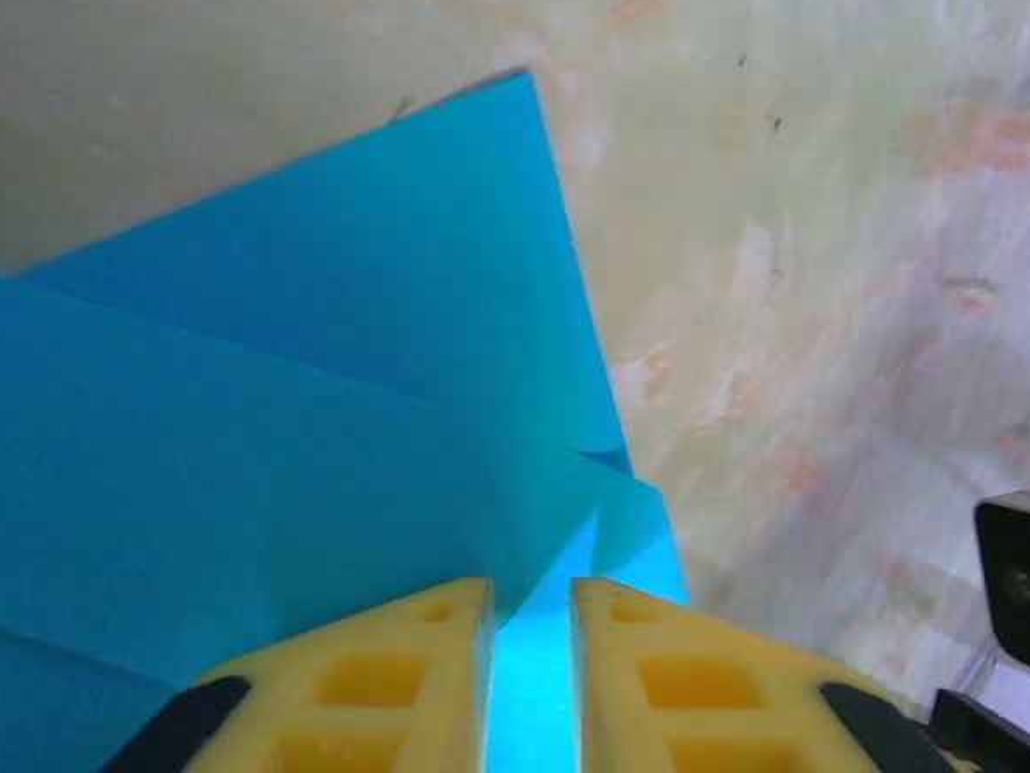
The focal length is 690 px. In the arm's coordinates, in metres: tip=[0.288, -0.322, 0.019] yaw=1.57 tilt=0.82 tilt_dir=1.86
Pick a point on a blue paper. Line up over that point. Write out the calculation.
Blue paper: pixel (404, 261)
Going straight down, the gripper lands at: (512, 556)
Gap right in the image ≈ -0.016 m
Gap up in the image ≈ 0.044 m
Image right, in the arm's axes = (cos(yaw), sin(yaw)) = (cos(1.57), sin(1.57)) = (0.001, 1.000)
Image up, in the arm's axes = (-sin(yaw), cos(yaw)) = (-1.000, 0.001)
Move = gap right × image right + gap up × image up = -0.016 × (0.001, 1.000) + 0.044 × (-1.000, 0.001) = (-0.044, -0.016) m
Target = tip + move = (0.288, -0.322) + (-0.044, -0.016) = (0.244, -0.338) m
Length of the move = √((-0.044)² + (-0.016)²) = 0.047 m
Lined up before the move (within 0.02 m)? 0.047 ≥ 0.02, so no
